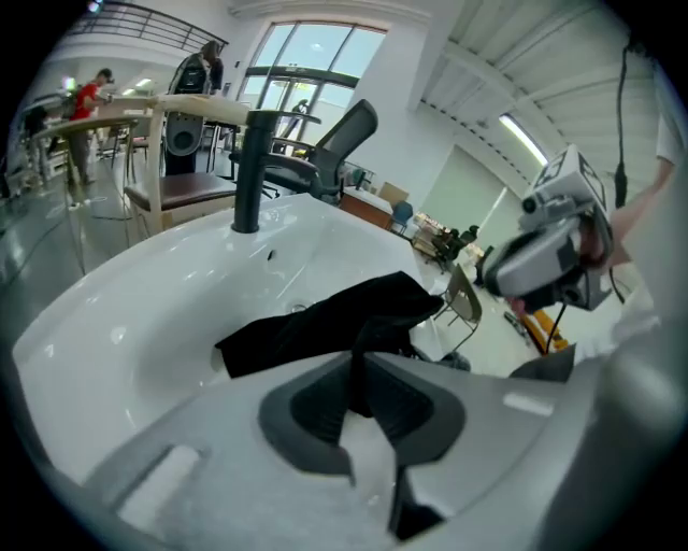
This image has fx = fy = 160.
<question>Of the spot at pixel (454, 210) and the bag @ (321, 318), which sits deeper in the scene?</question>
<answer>the spot at pixel (454, 210)</answer>
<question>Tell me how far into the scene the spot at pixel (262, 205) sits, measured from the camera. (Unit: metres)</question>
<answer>about 0.323 metres</answer>
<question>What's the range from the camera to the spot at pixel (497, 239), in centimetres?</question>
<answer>about 354.1 centimetres</answer>
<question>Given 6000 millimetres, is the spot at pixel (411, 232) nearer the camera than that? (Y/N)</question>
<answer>Y</answer>
